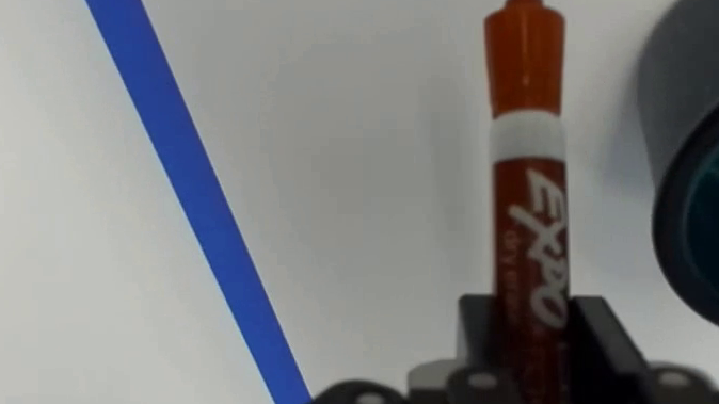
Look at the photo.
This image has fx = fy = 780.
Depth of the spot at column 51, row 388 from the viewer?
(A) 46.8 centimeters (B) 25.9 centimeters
A
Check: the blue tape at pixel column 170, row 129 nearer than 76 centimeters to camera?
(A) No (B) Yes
B
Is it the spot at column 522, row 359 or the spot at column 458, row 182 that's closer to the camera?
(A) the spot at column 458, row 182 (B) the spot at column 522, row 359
B
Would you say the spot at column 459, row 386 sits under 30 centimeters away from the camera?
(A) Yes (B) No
A
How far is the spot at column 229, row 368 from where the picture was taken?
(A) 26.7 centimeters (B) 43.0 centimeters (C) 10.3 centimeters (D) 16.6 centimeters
B
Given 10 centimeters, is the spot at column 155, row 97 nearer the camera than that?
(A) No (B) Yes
A
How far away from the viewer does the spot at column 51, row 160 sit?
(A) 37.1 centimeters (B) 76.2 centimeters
A
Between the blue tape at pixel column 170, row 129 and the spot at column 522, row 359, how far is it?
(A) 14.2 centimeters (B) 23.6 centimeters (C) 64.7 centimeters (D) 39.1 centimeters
B
